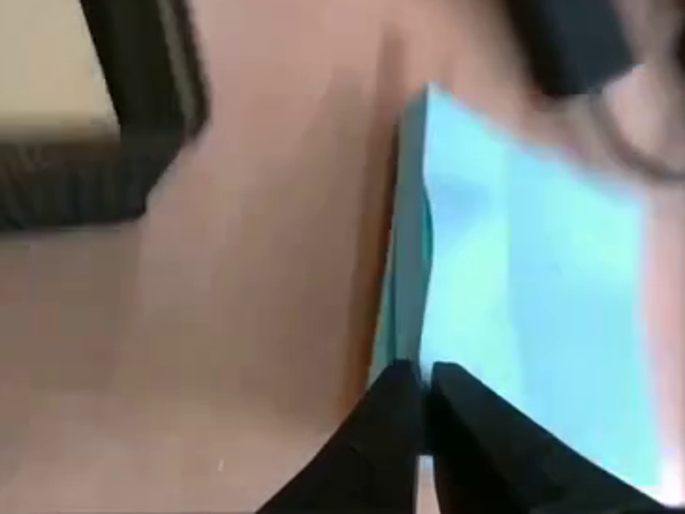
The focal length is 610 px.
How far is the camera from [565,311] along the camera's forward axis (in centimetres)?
15.4

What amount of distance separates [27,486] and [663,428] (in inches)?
6.32

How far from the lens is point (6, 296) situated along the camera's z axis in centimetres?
10.1

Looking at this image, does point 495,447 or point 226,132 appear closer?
point 495,447

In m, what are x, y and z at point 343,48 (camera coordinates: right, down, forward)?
(0.000, -0.046, 0.138)

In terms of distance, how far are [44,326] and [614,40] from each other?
14.9cm

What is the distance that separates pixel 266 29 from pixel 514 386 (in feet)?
0.321

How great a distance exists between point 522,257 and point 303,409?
0.219 ft

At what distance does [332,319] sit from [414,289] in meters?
0.019

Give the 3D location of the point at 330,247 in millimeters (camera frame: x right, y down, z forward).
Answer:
(-2, -2, 129)

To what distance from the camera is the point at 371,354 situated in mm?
130

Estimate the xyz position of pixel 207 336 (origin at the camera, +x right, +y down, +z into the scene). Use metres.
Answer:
(-0.025, 0.015, 0.115)

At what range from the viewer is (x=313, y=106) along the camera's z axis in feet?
0.434

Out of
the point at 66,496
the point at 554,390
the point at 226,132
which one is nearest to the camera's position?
the point at 66,496

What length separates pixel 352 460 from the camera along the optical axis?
6.8 centimetres

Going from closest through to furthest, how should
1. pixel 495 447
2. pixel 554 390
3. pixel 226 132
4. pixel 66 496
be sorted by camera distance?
1. pixel 495 447
2. pixel 66 496
3. pixel 226 132
4. pixel 554 390

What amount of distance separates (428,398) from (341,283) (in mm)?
44

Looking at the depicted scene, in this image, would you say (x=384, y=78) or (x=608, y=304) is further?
(x=608, y=304)

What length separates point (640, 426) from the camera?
6.38 inches

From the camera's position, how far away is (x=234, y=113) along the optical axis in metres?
0.124

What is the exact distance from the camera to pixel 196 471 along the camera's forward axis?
0.363 ft

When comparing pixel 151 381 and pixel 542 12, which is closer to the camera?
pixel 151 381

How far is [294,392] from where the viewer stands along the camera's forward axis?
0.121 metres
